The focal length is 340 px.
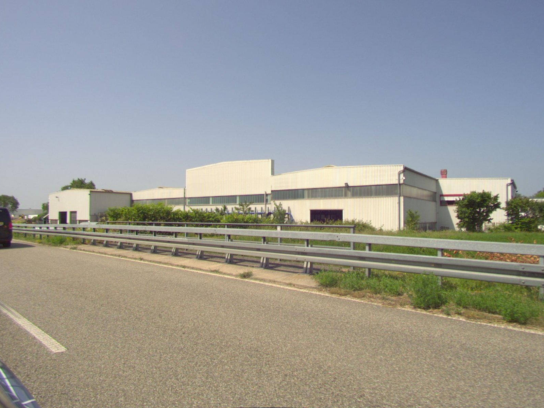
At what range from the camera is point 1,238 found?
538 inches

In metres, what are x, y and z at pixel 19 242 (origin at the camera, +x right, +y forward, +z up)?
(-10.45, 14.03, -1.56)

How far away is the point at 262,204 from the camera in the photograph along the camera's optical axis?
52.8 m

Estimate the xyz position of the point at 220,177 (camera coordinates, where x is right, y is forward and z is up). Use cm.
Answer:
(-879, 5840, 444)

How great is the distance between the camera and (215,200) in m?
59.2

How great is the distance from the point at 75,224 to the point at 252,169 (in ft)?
144

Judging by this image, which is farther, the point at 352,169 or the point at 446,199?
the point at 446,199

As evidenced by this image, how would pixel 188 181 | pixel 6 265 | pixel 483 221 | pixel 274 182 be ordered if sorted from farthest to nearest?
1. pixel 188 181
2. pixel 274 182
3. pixel 483 221
4. pixel 6 265

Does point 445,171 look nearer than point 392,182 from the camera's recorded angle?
No

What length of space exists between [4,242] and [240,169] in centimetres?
4294

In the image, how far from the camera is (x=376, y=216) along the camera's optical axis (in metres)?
41.6

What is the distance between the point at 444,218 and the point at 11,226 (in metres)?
54.8

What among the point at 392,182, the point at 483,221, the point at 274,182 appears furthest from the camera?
the point at 274,182

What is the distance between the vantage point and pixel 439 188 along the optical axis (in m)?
54.0

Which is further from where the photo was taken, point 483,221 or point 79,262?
point 483,221

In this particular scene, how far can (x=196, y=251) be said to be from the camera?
31.9 feet

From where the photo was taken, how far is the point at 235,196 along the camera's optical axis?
56274 millimetres

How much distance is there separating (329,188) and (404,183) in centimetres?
955

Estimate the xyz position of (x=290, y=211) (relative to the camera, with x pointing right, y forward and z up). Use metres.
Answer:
(2.68, 49.48, -1.12)

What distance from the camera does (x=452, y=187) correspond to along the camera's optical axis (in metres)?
52.9

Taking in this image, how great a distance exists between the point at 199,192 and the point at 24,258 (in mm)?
48735

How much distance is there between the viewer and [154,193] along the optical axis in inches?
2758

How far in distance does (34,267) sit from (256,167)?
43948mm
